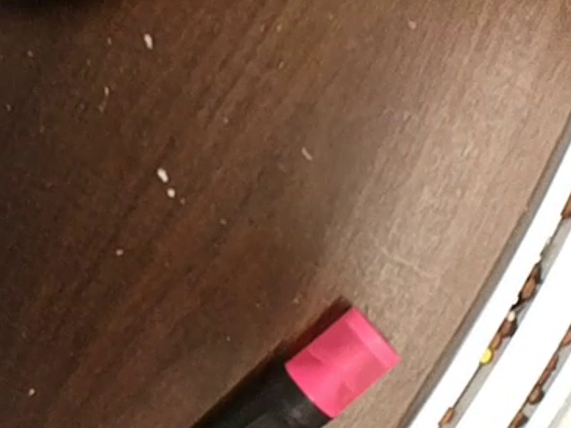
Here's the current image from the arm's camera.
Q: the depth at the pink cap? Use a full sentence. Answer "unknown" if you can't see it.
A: The depth of the pink cap is 173 mm.
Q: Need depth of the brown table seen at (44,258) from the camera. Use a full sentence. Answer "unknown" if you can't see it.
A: The depth at the brown table seen at (44,258) is 183 mm.
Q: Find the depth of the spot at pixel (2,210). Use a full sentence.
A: The range from the camera to the spot at pixel (2,210) is 182 mm.
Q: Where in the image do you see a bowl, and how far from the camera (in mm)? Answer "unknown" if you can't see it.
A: unknown
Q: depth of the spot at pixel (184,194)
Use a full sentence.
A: The z-distance from the camera to the spot at pixel (184,194) is 185 mm.
